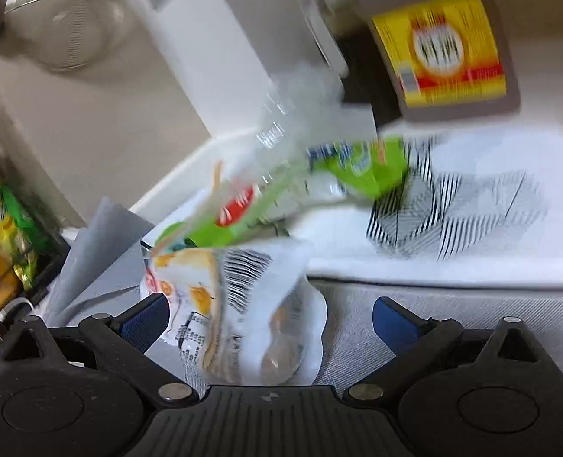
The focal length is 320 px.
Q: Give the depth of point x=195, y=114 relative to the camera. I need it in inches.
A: Its depth is about 17.5 in.
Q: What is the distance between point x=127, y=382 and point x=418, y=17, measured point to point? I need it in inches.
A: It comes to 13.0 in.
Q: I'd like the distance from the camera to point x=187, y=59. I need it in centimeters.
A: That's 38.2 cm.
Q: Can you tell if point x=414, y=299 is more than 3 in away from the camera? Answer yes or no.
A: yes
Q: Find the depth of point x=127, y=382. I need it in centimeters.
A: It's about 6.0 cm away.
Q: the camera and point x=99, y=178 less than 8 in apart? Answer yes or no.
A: no
